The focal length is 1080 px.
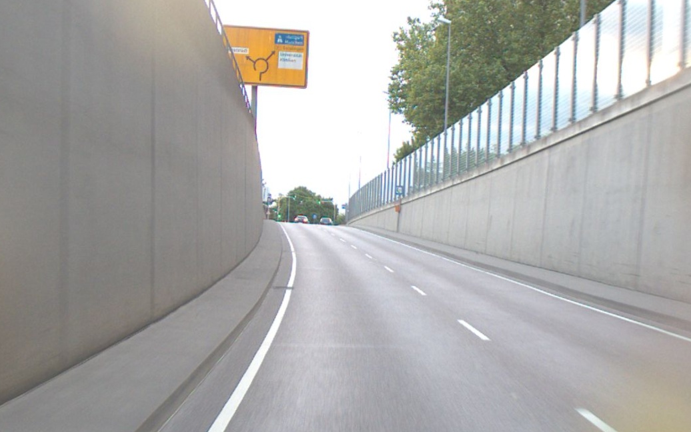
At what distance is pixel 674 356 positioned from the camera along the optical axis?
14255 mm

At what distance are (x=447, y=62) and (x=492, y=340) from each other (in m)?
57.5

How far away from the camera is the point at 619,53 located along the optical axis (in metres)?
28.7

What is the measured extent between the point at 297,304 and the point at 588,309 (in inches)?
241

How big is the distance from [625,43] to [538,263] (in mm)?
9010

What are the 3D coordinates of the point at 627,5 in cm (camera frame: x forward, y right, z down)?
(2793, 736, -523)

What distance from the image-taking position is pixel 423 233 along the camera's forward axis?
211ft

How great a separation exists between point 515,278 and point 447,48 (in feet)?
138

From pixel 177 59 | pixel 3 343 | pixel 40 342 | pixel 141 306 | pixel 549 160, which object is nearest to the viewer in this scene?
pixel 3 343

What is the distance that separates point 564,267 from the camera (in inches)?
1231

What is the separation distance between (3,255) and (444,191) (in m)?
49.9

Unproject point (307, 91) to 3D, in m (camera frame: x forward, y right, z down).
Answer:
(44.11, -1.53, -4.84)

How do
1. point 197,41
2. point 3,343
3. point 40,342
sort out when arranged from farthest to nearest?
point 197,41, point 40,342, point 3,343

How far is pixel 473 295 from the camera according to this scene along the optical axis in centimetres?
2555

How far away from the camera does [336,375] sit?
11727mm

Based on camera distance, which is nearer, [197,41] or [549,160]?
[197,41]

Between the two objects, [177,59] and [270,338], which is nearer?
[270,338]

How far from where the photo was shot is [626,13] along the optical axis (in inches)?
1102

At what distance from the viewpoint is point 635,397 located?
34.4ft

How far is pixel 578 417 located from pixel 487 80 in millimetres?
62582

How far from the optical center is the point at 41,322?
29.3ft

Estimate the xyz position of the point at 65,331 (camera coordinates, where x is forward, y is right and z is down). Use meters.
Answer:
(9.67, -2.49, 0.98)

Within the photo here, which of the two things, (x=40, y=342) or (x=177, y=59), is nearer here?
(x=40, y=342)
